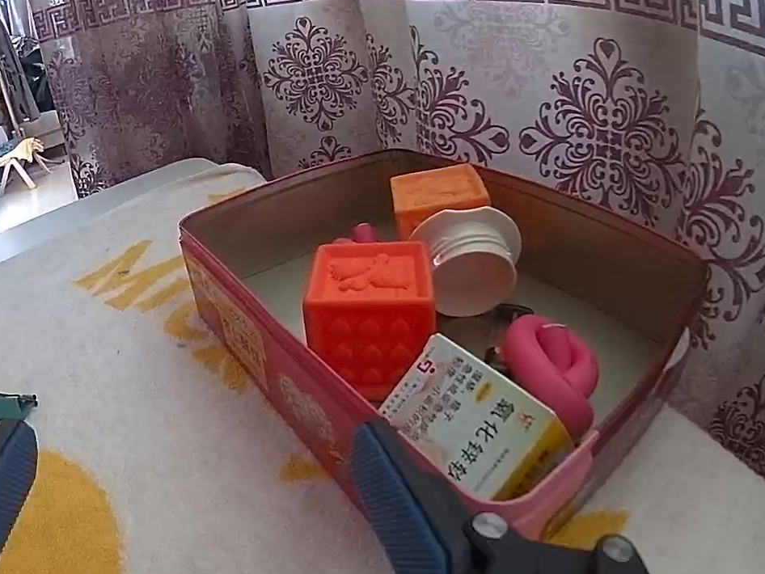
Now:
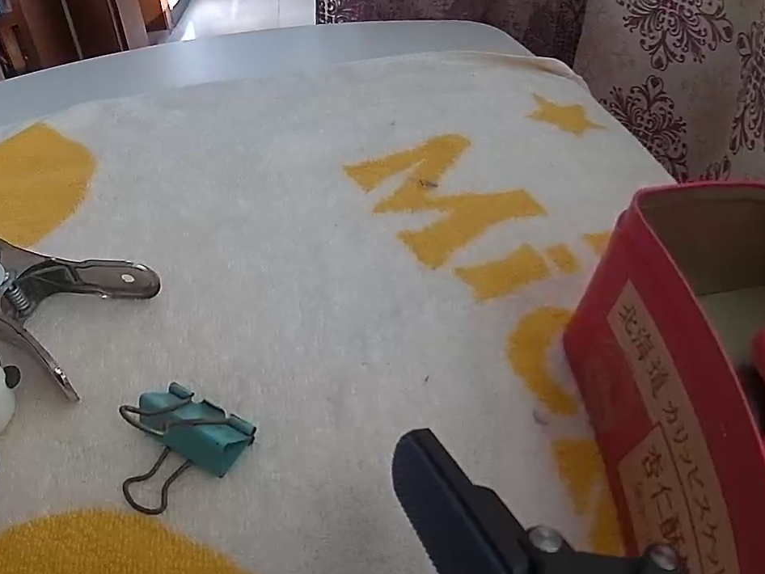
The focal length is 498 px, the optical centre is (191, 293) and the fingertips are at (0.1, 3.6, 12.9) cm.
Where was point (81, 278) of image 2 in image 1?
out of view
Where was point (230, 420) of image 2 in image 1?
[23, 395]
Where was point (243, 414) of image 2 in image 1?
[29, 393]
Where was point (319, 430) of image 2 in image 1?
[67, 389]
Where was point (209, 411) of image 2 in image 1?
[14, 396]
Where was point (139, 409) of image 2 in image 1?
out of view
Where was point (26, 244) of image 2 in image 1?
out of view
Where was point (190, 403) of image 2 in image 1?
[3, 396]
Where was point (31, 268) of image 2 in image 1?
out of view
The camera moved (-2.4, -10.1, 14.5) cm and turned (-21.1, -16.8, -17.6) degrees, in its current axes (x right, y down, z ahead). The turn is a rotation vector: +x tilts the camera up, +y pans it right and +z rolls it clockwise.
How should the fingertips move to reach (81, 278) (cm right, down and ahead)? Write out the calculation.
In image 1: out of view, so can't triangulate
Estimated depth ≈ 19.5 cm
Right of the camera = (x − centre x) × depth / focal length = (81 − 191) × 19.5 / 498 = -4.3 cm
Down from the camera = (y − centre y) × depth / focal length = (278 − 293) × 19.5 / 498 = -0.6 cm
From the fingertips = (right, down, depth) − fingertips = (-4.3, -0.6, 19.5) − (0.1, 3.6, 12.9) = (-4.4, -4.2, 6.6) cm
If I closed now, would that point be between the fingertips? no
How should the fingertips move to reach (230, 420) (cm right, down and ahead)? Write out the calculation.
In image 1: (23, 395)
Lens distortion: small
With the camera's turn undone = (23, 395) rotated by (21.1, 16.8, 17.6) degrees = (180, 179)
Disparity in y = 179 − 420 = -241 px
Pixels from centre = 179 − 293 = -114 px
Depth = (focal length × move down − pixels from centre × move ahead) / disparity = (498 × (-10.1) − (-114) × 14.5) / (-241) = (-5029.8 − (-1653)) / (-241) = -3376.8 / (-241) = 14.0 cm
Right of the camera = (x − centre x) × depth / focal length = (230 − 191) × 14.0 / 498 = 1.1 cm
Down from the camera = (y − centre y) × depth / focal length = (420 − 293) × 14.0 / 498 = 3.6 cm
From the fingertips = (right, down, depth) − fingertips = (1.1, 3.6, 14.0) − (0.1, 3.6, 12.9) = (1.0, 0.0, 1.1) cm
If I closed now, would that point be between the fingertips? maybe
